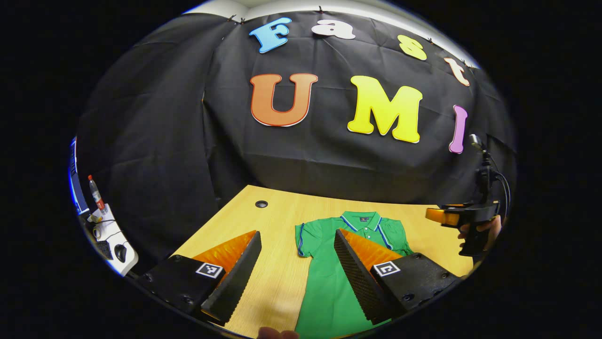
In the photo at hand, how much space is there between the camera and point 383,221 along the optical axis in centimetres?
50.9

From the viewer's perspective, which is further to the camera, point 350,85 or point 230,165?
point 230,165

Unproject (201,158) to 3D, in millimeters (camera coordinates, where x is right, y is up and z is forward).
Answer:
(-487, 76, 635)

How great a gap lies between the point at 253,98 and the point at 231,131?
20.5 centimetres

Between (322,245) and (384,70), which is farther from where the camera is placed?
(384,70)

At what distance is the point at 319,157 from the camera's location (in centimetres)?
63.9

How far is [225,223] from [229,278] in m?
0.466

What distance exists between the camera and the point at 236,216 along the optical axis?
0.503m

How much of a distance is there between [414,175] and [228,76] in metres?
1.051

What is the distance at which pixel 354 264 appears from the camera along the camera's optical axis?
84 mm

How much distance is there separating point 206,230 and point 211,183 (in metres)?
0.386

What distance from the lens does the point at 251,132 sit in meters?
0.639

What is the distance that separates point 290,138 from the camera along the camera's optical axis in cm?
63.1

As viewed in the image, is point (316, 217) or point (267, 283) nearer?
point (267, 283)

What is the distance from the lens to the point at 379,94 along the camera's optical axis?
1.644ft

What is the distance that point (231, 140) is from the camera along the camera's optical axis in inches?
25.46

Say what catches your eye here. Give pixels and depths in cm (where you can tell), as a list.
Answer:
- side desk (110,240)
- bottle (94,188)
- shirt (324,273): 29.3 cm

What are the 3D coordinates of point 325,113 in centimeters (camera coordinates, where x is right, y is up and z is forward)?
(11.0, 27.8, 58.0)
